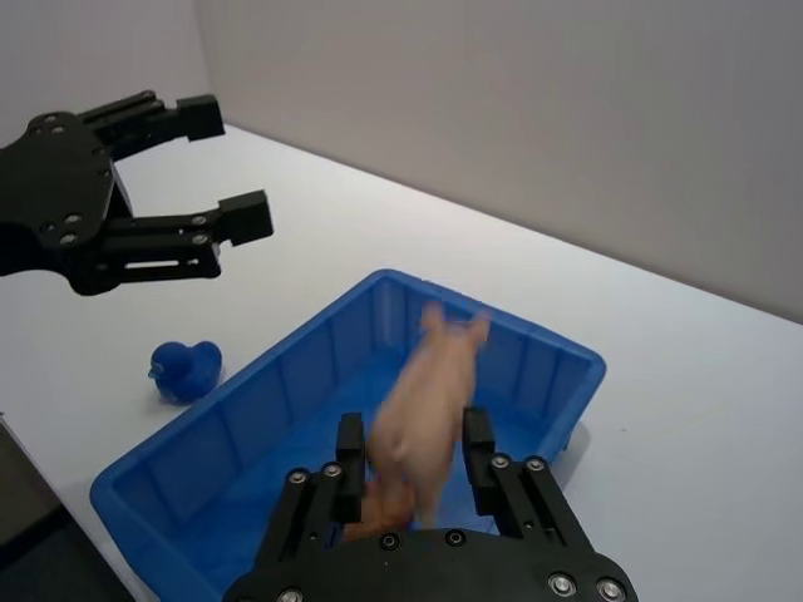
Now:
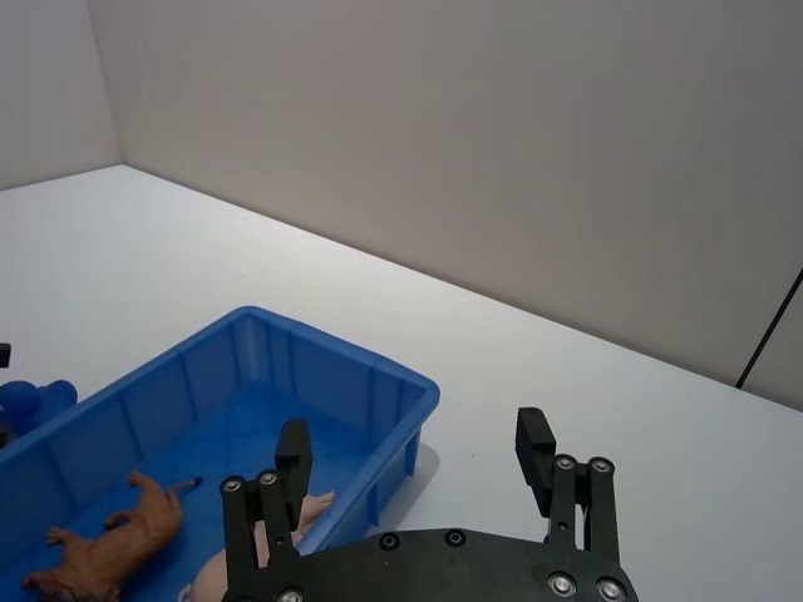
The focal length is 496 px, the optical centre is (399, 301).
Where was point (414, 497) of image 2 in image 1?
[570, 471]
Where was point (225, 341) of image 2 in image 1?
[364, 305]
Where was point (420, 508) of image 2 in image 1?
[575, 486]
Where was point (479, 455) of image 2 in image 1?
[633, 430]
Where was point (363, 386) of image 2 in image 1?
[513, 355]
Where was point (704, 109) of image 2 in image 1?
out of view
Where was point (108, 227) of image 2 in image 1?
[218, 187]
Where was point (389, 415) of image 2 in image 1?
[540, 386]
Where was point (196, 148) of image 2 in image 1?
[296, 104]
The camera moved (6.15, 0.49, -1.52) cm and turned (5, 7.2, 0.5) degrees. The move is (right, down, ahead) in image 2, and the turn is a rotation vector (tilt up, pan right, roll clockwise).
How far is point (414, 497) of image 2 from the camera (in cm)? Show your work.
Same point in image 1: (570, 471)
Lens distortion: small
Corrected for the turn = (570, 471) rotated by (-5, -7.2, -0.5) degrees = (509, 513)
Shift in x = 509 − 414 = 95 px
Pixels from centre = 509 − 399 = 110 px
Depth = (focal length × move right − pixels from centre × move ahead) / shift = (496 × 6.15 − 110 × (-1.52)) / 95 = (3050.4 − (-167.2)) / 95 = 3217.6 / 95 = 33.9 cm
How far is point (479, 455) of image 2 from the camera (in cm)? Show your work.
Same point in image 1: (633, 430)
Lens distortion: small
Corrected for the turn = (633, 430) rotated by (-5, -7.2, -0.5) degrees = (567, 468)
Shift in x = 567 − 479 = 88 px
Pixels from centre = 567 − 399 = 168 px
Depth = (focal length × move right − pixels from centre × move ahead) / shift = (496 × 6.15 − 168 × (-1.52)) / 88 = (3050.4 − (-255.36)) / 88 = 3305.76 / 88 = 37.6 cm
